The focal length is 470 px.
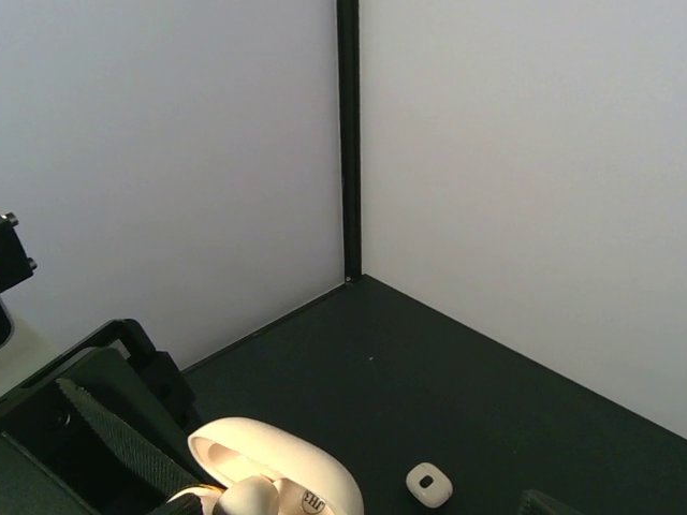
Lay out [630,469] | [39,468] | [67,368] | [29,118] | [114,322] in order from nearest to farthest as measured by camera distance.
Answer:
1. [39,468]
2. [67,368]
3. [114,322]
4. [29,118]
5. [630,469]

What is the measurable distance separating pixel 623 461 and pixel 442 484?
0.253 m

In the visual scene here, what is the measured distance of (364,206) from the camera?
0.968 metres

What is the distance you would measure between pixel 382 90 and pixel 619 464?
678 millimetres

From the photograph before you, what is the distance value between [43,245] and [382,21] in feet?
2.019

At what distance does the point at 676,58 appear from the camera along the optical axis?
501 millimetres

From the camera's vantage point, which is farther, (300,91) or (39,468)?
(300,91)

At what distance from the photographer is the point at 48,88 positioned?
562mm

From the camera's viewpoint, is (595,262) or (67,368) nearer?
(67,368)

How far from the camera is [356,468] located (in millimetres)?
611

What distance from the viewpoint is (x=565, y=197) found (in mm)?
649

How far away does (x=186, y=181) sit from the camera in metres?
0.722

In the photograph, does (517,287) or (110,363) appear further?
(517,287)

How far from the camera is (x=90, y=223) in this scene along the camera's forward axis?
25.50 inches

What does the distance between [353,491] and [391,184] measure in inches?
31.68

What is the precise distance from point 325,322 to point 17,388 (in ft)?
2.452

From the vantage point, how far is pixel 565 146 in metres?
0.624

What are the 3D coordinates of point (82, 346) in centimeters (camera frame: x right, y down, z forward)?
(-9.9, 3.4, 17.6)

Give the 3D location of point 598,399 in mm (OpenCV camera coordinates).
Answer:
(391, 218, 701)

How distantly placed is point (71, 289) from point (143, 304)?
111 millimetres

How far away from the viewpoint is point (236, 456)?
4.98 inches

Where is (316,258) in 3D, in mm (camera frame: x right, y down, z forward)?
(-56, 1, 975)

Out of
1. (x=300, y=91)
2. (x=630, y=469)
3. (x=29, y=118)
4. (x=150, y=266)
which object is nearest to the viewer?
(x=29, y=118)
